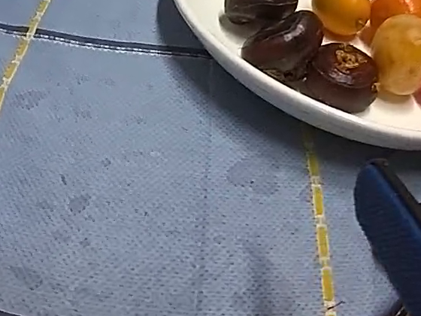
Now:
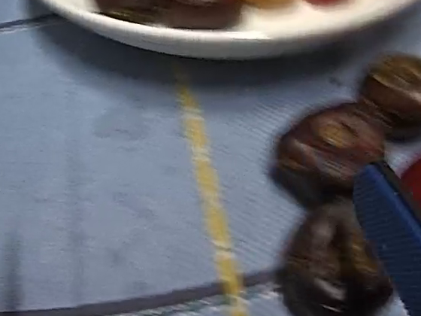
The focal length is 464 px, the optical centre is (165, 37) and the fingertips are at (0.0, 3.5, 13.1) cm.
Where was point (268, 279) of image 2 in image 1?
out of view
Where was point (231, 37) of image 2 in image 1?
[358, 122]
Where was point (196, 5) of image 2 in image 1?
[337, 84]
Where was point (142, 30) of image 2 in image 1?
[287, 92]
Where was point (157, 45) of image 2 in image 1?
[294, 110]
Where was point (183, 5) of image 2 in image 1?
[325, 80]
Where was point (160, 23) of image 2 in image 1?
[300, 90]
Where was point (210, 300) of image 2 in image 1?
out of view
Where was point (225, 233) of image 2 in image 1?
[332, 294]
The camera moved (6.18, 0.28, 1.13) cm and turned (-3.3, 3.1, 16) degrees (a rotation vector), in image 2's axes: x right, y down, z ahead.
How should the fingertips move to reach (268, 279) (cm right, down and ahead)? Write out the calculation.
Same point in image 1: out of view, so can't triangulate
Estimated depth ≈ 13.9 cm
Right of the camera ≈ 3.5 cm
Down from the camera ≈ 8.2 cm
Offset = (right, down, depth) − fingertips = (3.5, 8.2, 13.9) − (0.0, 3.5, 13.1) = (3.5, 4.7, 0.8) cm
Between the fingers? no
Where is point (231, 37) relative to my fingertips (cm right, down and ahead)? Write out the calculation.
Same point in image 1: (358, 122)
Lens distortion: too large to triangulate
Estimated depth ≈ 17.5 cm
Right of the camera = (x − centre x) × depth / focal length = (231 − 165) × 17.5 / 464 = 2.5 cm
Down from the camera = (y − centre y) × depth / focal length = (37 − 37) × 17.5 / 464 = 0.0 cm
Offset = (right, down, depth) − fingertips = (2.5, 0.0, 17.5) − (0.0, 3.5, 13.1) = (2.5, -3.5, 4.4) cm
Between the fingers? no
